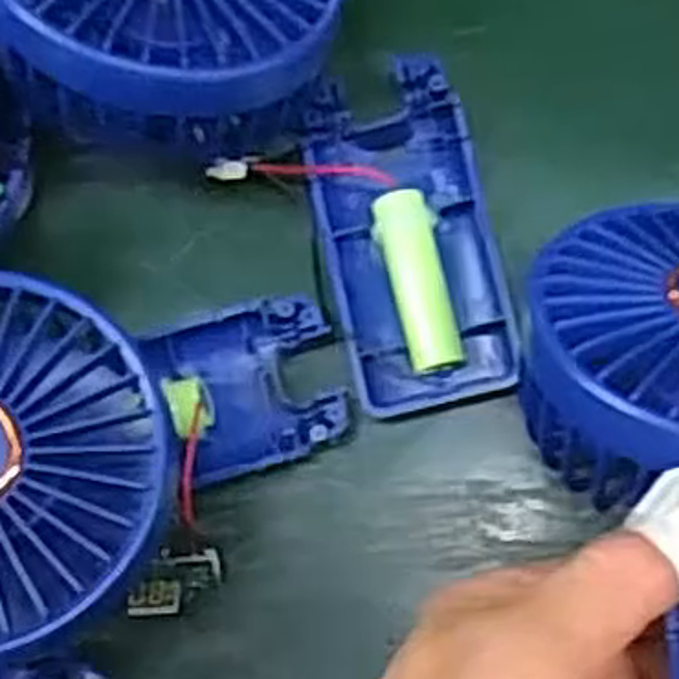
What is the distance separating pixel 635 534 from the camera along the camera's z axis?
0.21 m

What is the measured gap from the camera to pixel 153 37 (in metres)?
0.28

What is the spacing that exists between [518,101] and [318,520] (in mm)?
129

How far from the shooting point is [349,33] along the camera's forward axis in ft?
1.11

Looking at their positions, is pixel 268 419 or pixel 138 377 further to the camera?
pixel 268 419

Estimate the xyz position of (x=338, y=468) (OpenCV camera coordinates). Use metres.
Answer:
(0.000, 0.036, 0.326)

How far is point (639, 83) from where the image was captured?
13.06 inches

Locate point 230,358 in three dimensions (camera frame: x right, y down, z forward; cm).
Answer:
(-3.0, 0.6, 33.3)

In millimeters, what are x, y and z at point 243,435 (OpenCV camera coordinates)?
(-26, 27, 325)

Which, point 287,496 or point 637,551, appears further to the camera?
point 287,496

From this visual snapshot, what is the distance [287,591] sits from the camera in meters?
0.33

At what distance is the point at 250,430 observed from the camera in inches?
12.82

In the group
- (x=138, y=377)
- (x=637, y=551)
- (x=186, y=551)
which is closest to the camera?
(x=637, y=551)

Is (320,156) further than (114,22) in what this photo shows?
Yes

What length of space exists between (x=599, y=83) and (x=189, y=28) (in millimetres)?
116

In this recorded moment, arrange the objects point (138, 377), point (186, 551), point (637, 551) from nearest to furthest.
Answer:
point (637, 551), point (138, 377), point (186, 551)

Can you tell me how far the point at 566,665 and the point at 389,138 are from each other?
0.588 ft

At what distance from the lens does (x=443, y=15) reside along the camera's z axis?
1.113ft

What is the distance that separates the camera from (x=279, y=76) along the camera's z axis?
299 millimetres

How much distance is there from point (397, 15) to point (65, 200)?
0.355 ft

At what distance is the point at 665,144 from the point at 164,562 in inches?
6.96

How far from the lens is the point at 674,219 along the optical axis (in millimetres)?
286
